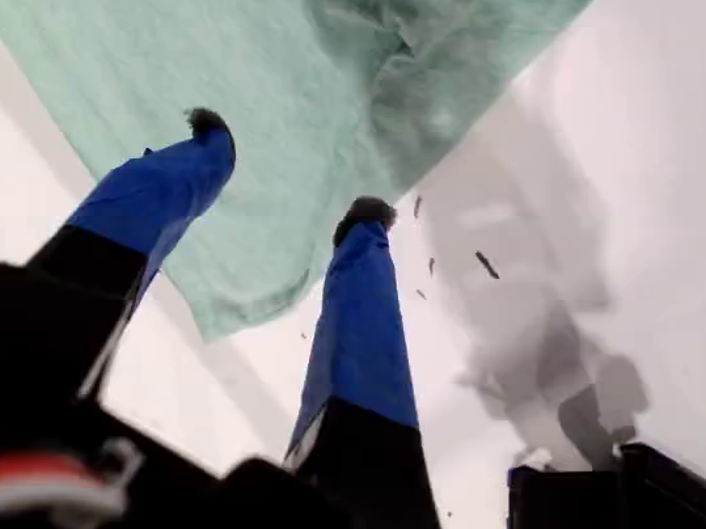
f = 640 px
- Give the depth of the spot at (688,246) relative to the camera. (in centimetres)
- 22.8 cm
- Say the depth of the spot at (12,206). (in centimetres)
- 37.9 cm
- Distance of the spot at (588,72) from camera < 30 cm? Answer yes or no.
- yes
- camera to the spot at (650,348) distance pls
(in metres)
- 0.254 m
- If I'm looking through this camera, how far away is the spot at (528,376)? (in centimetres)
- 28.2 cm
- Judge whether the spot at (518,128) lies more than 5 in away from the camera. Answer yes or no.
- yes
